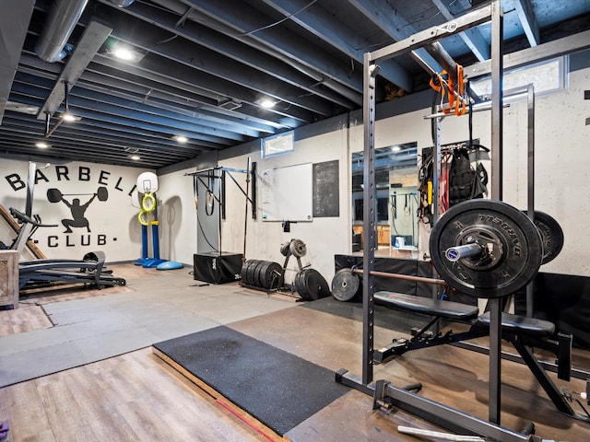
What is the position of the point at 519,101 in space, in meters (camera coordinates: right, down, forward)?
(2.33, -1.24, 3.25)

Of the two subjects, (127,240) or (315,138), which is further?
(127,240)

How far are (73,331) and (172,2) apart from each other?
3487 millimetres

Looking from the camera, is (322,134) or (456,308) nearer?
(456,308)

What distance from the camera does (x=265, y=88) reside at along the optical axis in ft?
13.1

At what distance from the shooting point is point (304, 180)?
543 centimetres

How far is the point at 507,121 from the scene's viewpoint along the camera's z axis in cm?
335

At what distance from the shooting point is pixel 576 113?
9.74 feet

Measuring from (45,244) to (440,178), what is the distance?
358 inches

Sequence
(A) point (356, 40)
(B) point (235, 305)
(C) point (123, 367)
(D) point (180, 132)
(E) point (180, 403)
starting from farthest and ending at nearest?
(D) point (180, 132)
(B) point (235, 305)
(A) point (356, 40)
(C) point (123, 367)
(E) point (180, 403)

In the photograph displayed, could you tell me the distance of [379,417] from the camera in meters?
1.88

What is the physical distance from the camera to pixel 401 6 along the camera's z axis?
9.35 ft

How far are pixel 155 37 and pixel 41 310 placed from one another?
13.0ft

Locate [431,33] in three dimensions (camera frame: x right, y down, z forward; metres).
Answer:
(0.78, -1.07, 1.79)

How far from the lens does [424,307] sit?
2361mm

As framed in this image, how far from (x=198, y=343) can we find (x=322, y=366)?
1.23 meters

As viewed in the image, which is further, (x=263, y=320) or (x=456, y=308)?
(x=263, y=320)

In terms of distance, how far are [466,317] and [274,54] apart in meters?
2.93

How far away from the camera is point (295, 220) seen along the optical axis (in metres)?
5.59

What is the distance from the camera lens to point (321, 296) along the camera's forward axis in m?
4.91

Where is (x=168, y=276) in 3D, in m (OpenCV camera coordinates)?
(-2.84, 1.25, 7.02)

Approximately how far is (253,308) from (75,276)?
354cm

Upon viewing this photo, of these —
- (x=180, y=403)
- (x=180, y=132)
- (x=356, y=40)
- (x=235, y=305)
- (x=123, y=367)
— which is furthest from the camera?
(x=180, y=132)
